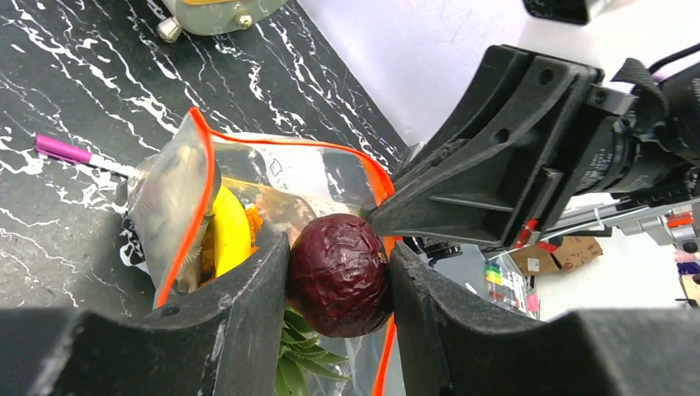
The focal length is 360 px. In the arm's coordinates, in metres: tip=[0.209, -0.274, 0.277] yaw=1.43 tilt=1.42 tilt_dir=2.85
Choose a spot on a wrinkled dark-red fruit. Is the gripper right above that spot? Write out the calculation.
Wrinkled dark-red fruit: pixel (338, 292)
Where the gripper would land: (338, 246)
Gap right in the picture ≈ -0.011 m
Gap up in the picture ≈ -0.023 m
Picture right, in the arm's axes = (cos(yaw), sin(yaw)) = (cos(1.43), sin(1.43)) = (0.140, 0.990)
Picture up, in the arm's axes = (-sin(yaw), cos(yaw)) = (-0.990, 0.140)
Move = gap right * picture right + gap up * picture up = -0.011 * (0.140, 0.990) + (-0.023) * (-0.990, 0.140) = (0.021, -0.014) m
New position = tip + move = (0.209, -0.274) + (0.021, -0.014) = (0.230, -0.288) m
Distance to move = sqrt(0.021^2 + (-0.014)^2) = 0.025 m
Lined up (within 0.02 m)? 0.025 >= 0.02, so no
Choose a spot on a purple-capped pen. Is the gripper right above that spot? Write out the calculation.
Purple-capped pen: pixel (52, 148)
Where the gripper would land: (338, 246)
Gap right in the picture ≈ -0.106 m
Gap up in the picture ≈ 0.132 m
Picture right, in the arm's axes = (cos(yaw), sin(yaw)) = (cos(1.43), sin(1.43)) = (0.140, 0.990)
Picture up, in the arm's axes = (-sin(yaw), cos(yaw)) = (-0.990, 0.140)
Move = gap right * picture right + gap up * picture up = -0.106 * (0.140, 0.990) + 0.132 * (-0.990, 0.140) = (-0.146, -0.086) m
New position = tip + move = (0.209, -0.274) + (-0.146, -0.086) = (0.063, -0.360) m
Distance to move = sqrt((-0.146)^2 + (-0.086)^2) = 0.169 m
Lined up (within 0.02 m)? 0.169 >= 0.02, so no
